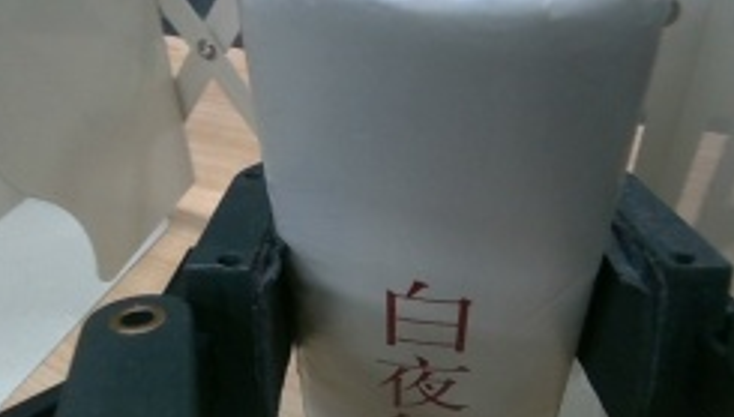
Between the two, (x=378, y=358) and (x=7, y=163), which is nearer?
(x=378, y=358)

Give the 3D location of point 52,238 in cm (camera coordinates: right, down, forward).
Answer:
(-15.9, 1.5, 33.1)

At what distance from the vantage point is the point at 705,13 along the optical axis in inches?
7.00

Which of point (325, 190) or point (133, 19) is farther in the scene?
point (133, 19)

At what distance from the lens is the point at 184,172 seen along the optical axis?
0.324m

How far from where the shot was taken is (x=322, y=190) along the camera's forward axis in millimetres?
67

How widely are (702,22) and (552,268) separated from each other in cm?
14.4

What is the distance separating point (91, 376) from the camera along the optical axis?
0.198ft

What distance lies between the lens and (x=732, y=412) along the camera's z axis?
69mm

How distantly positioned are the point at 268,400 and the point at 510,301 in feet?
0.100

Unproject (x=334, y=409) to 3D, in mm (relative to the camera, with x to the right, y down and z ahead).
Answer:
(-4, 27, 91)

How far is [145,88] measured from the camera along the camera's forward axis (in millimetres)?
278

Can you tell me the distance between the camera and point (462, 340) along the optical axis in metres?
0.076

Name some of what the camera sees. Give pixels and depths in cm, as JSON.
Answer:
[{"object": "white book", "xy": [444, 148], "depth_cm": 5.9}]

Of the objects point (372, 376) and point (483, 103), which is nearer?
point (483, 103)

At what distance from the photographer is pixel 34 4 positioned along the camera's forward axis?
212 millimetres

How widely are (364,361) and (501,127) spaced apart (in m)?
0.037
